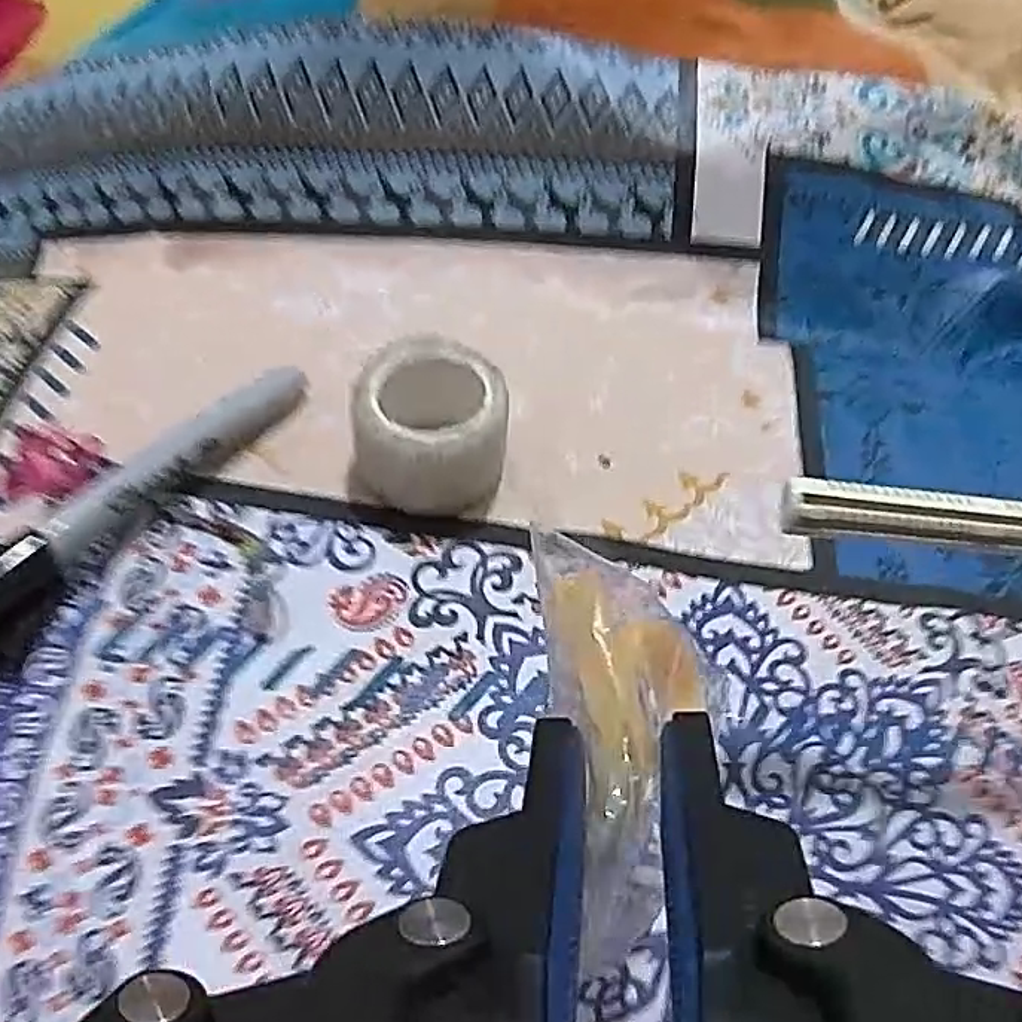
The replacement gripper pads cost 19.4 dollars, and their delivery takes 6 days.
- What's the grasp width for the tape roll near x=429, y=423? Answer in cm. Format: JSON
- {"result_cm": 3}
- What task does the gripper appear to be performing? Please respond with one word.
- Grasping
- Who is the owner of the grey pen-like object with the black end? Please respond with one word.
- Unknown
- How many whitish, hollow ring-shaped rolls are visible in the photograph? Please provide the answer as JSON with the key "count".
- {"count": 1}
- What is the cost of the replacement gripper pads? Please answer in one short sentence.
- The replacement gripper pads cost 19.4 dollars.
